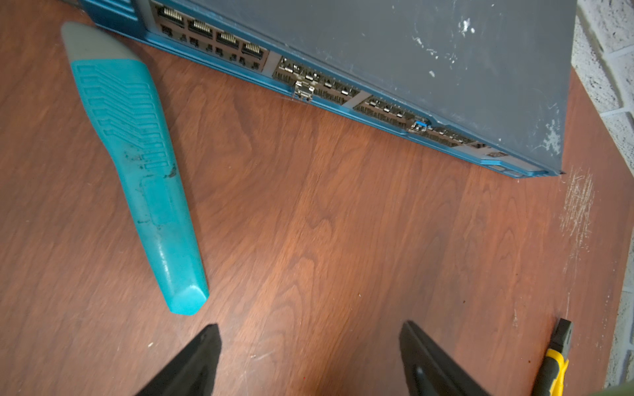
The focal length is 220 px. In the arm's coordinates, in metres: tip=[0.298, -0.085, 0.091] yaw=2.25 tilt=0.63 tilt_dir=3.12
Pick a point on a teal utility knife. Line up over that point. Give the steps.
Teal utility knife: pixel (113, 79)
Spot straight below the gripper: (268, 276)
Offset right in the picture ≈ -0.084 m
Offset up in the picture ≈ 0.113 m
Picture right, in the arm's axes = (cos(yaw), sin(yaw)) = (cos(2.25), sin(2.25)) = (-0.628, 0.778)
Picture up, in the arm's axes = (-sin(yaw), cos(yaw)) = (-0.778, -0.628)
Move = offset right × picture right + offset up × picture up = -0.084 × (-0.628, 0.778) + 0.113 × (-0.778, -0.628) = (-0.035, -0.136) m
Target = tip + move = (0.298, -0.085) + (-0.035, -0.136) = (0.263, -0.221) m
Length of the move = √((-0.035)² + (-0.136)²) = 0.140 m
Lined up before the move (within 0.02 m)? 0.140 ≥ 0.02, so no
